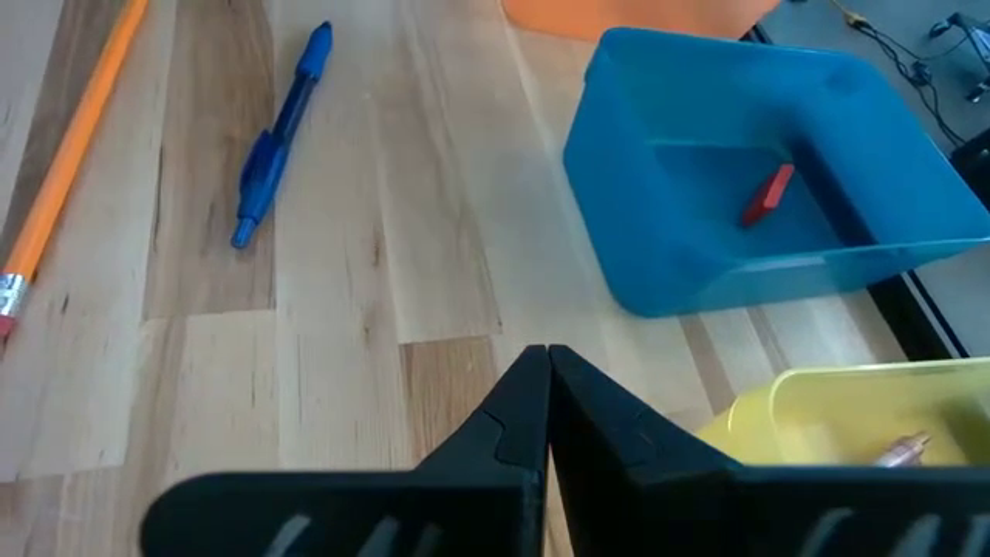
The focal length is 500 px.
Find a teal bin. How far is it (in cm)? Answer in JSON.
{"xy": [743, 218], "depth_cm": 28.8}
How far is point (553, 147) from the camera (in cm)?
27.6
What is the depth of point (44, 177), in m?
0.188
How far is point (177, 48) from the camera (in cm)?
23.4
